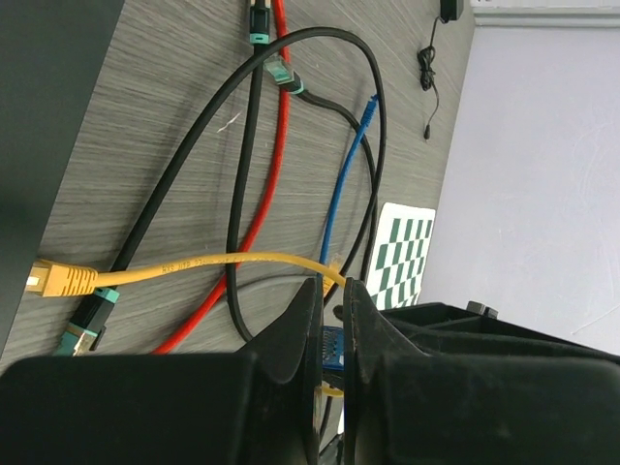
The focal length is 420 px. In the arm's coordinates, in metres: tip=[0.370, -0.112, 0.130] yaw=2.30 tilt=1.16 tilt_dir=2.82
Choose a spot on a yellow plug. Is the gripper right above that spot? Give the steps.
Yellow plug: at (55, 280)
Where the gripper would land: (104, 227)
Error right in the picture ≈ -0.036 m
Error up in the picture ≈ -0.007 m
Picture right, in the arm's axes = (cos(yaw), sin(yaw)) = (cos(2.30), sin(2.30)) = (-0.666, 0.746)
Picture up, in the arm's axes = (-sin(yaw), cos(yaw)) = (-0.746, -0.666)
Move = error right * picture right + error up * picture up = -0.036 * (-0.666, 0.746) + (-0.007) * (-0.746, -0.666) = (0.029, -0.022) m
Goal = tip + move = (0.370, -0.112) + (0.029, -0.022) = (0.399, -0.134) m
Distance to move = sqrt(0.029^2 + (-0.022)^2) = 0.036 m
Lined up (within 0.02 m)? 0.036 >= 0.02, so no
